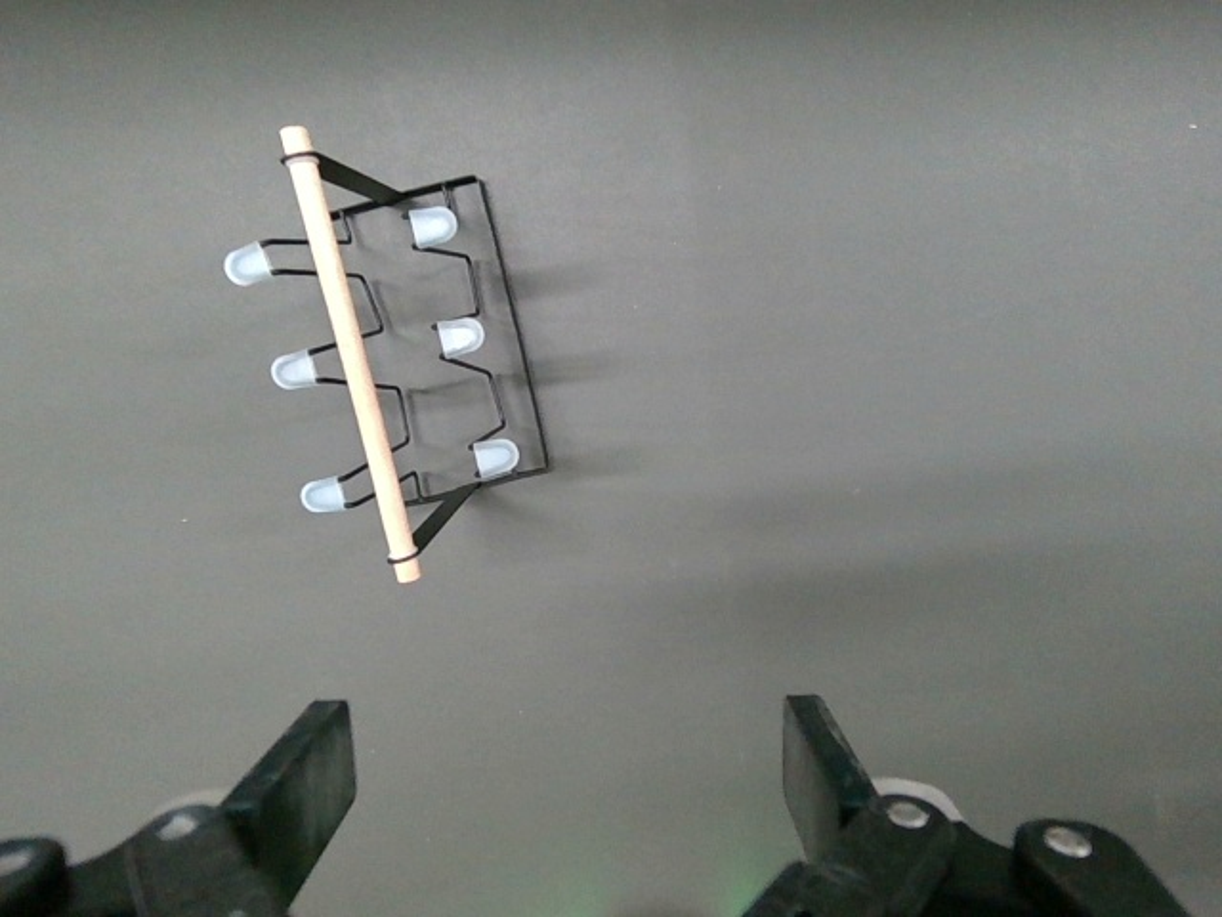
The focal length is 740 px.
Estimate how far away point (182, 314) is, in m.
0.57
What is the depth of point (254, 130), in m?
0.54
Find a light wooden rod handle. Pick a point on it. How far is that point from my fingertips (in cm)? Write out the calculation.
Where the fingertips would meet: pixel (570, 746), depth ~ 16.4 cm
Light wooden rod handle: pixel (298, 151), depth ~ 37.2 cm
Forward = object depth - fingertip depth = 37.2 - 16.4 = 20.8 cm
Right of the fingertips ~ -15.1 cm
Down from the fingertips ~ -22.2 cm
Total distance = sqrt(forward**2 + right**2 + down**2) = sqrt(20.8**2 + (-15.1)**2 + (-22.2)**2) = 34.0 cm
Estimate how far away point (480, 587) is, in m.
0.61
